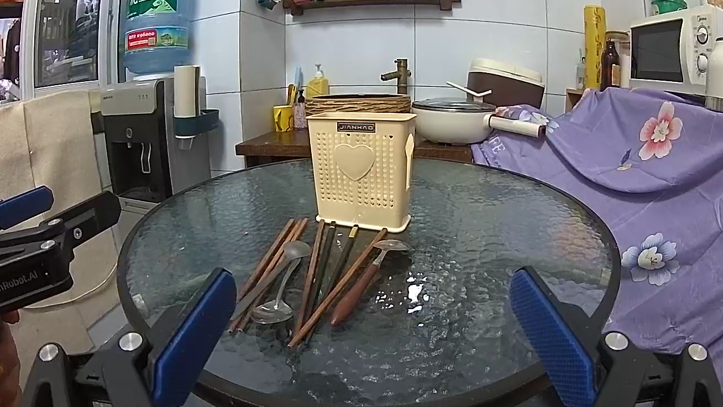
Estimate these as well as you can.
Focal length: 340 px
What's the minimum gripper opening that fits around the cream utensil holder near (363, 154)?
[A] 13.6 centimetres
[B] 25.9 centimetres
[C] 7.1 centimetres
[A] 13.6 centimetres
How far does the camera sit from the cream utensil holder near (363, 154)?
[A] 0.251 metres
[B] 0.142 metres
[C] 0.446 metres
[C] 0.446 metres
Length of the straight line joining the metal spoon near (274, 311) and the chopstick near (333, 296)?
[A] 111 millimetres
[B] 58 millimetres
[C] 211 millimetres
[B] 58 millimetres
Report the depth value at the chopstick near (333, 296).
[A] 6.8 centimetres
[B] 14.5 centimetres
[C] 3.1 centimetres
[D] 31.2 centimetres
[D] 31.2 centimetres
